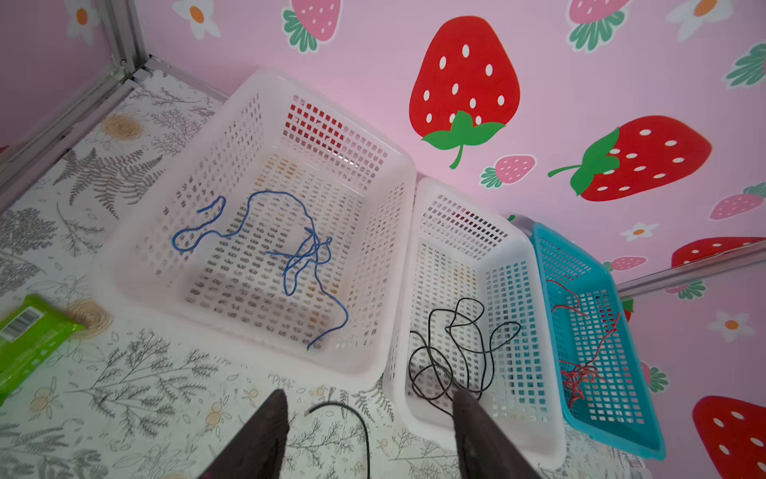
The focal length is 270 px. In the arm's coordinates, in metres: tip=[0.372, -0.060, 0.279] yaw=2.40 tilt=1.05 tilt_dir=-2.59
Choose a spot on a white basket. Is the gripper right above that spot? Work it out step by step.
White basket: pixel (277, 140)
Spot straight below the gripper: (264, 415)
Offset right in the picture: about -0.052 m, ignoring height (the point only appears right of the landing spot because of the viewpoint)
Offset up in the picture: about 0.366 m
Picture right, in the arm's axes = (cos(yaw), sin(yaw)) = (cos(2.40), sin(2.40)) = (-0.737, 0.675)
Picture up, in the arm's axes = (-sin(yaw), cos(yaw)) = (-0.675, -0.737)
Move = offset right * picture right + offset up * picture up = -0.052 * (-0.737, 0.675) + 0.366 * (-0.675, -0.737) = (-0.209, -0.305) m
Target = tip + move = (0.372, -0.060) + (-0.209, -0.305) = (0.163, -0.365) m
Distance to move = sqrt((-0.209)^2 + (-0.305)^2) = 0.370 m
Lined up (within 0.02 m)? 0.370 >= 0.02, so no
